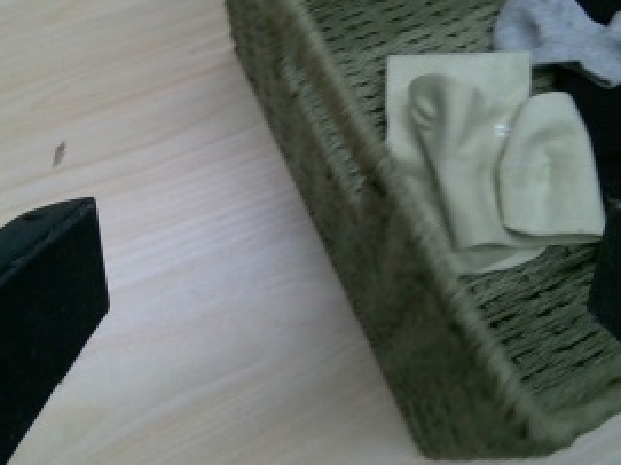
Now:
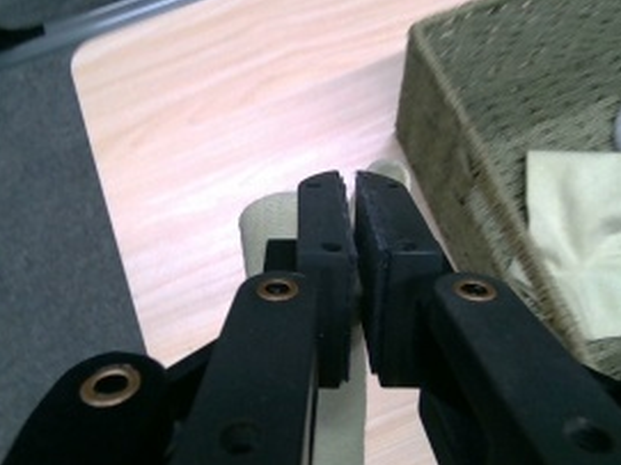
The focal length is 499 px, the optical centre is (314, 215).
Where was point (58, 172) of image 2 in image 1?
out of view
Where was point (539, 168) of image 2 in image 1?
[401, 71]
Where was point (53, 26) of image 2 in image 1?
out of view
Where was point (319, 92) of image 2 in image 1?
[147, 9]
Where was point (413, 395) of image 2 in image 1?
[229, 361]
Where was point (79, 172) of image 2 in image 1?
out of view
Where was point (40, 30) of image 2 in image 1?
out of view
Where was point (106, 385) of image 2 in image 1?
on the gripper
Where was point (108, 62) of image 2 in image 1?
out of view
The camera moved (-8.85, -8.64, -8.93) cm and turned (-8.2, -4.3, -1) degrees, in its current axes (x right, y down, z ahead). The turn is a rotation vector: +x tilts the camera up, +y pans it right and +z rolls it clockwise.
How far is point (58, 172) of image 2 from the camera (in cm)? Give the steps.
In image 1: out of view, so can't triangulate
Depth ≈ 109.6 cm
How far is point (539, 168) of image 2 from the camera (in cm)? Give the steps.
In image 1: (401, 71)
Lens distortion: small
Corrected for the turn = (401, 71) rotated by (8.2, 4.3, 1) degrees = (449, -12)
Disparity in y = -12 − 168 = -180 px
Pixels from centre = -12 − 215 = -227 px
Depth = (focal length × move down − pixels from centre × move ahead) / disparity = (499 × (-8.64) − (-227) × (-8.93)) / (-180) = (-4311.36 − 2027.11) / (-180) = -6338.47 / (-180) = 35.2 cm
